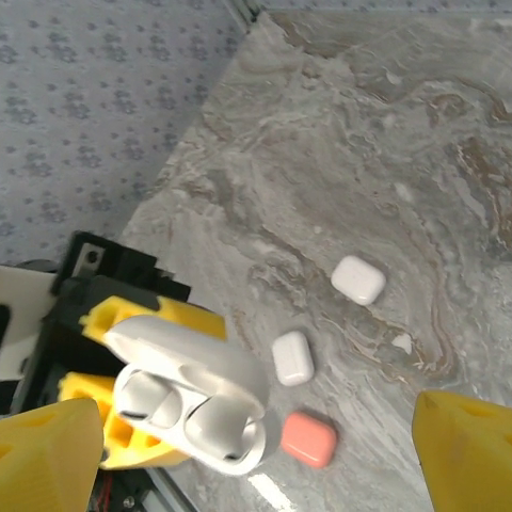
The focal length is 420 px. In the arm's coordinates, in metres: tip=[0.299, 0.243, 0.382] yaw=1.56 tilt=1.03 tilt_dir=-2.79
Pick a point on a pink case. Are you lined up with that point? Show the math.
Pink case: pixel (309, 440)
Where the gripper would land if lowered vertically: (461, 457)
Offset right in the image ≈ -0.140 m
Offset up in the image ≈ 0.022 m
Image right, in the arm's axes = (cos(yaw), sin(yaw)) = (cos(1.56), sin(1.56)) = (0.011, 1.000)
Image up, in the arm's axes = (-sin(yaw), cos(yaw)) = (-1.000, 0.011)
Move = offset right × image right + offset up × image up = -0.140 × (0.011, 1.000) + 0.022 × (-1.000, 0.011) = (-0.024, -0.140) m
New position = tip + move = (0.299, 0.243) + (-0.024, -0.140) = (0.275, 0.103) m
Distance to move = √((-0.024)² + (-0.140)²) = 0.142 m
Lined up (within 0.02 m)? 0.142 ≥ 0.02, so no
